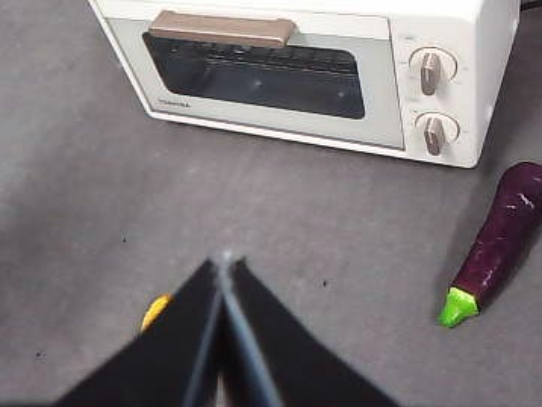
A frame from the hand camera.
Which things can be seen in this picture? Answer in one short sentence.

There is a white toaster oven, a purple eggplant, a partly hidden yellow-orange object and a dark gripper on a grey surface.

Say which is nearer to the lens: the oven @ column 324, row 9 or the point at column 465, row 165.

oven @ column 324, row 9

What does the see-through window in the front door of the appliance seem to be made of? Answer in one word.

Glass

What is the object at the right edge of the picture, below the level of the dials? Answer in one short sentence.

It is a dark purple eggplant with a green end.

